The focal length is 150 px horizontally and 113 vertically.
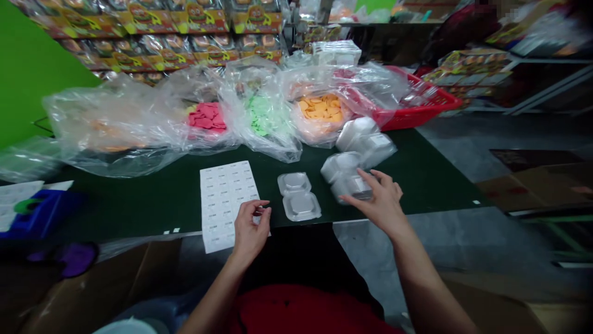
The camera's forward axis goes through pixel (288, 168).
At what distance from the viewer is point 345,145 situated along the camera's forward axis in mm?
524

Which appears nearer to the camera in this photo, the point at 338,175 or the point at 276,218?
the point at 338,175

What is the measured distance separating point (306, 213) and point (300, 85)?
56.5 centimetres

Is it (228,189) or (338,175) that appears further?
(228,189)

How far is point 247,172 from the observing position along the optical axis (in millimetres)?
499

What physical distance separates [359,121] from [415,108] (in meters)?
0.23

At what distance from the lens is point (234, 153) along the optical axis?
568 mm

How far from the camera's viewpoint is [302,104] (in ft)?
2.33

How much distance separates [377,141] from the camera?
395 millimetres

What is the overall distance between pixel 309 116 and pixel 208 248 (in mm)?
692

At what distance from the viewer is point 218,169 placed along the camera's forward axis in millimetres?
505

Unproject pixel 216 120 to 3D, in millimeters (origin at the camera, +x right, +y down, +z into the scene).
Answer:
(-297, -262, 608)

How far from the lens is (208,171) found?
0.50m

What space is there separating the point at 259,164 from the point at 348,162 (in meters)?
0.30

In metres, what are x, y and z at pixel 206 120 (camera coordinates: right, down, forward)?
(-0.336, -0.262, 0.608)

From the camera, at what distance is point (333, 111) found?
0.67m

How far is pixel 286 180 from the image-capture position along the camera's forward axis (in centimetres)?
42.5

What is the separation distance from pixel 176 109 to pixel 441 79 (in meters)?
2.22

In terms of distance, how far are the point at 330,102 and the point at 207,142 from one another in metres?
0.58

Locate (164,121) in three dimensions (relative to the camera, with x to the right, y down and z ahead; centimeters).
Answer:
(-42.3, -21.5, 50.2)
